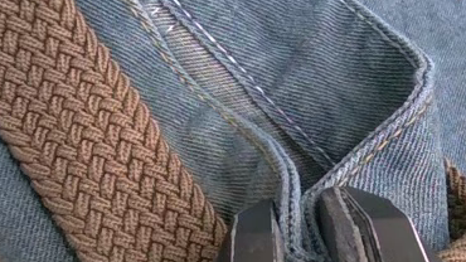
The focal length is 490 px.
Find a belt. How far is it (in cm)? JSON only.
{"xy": [59, 125], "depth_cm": 9.5}
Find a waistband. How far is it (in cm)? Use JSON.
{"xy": [374, 137], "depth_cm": 10.0}
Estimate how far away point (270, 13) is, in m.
0.122
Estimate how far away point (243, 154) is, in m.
0.103
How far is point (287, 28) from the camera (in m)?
0.121
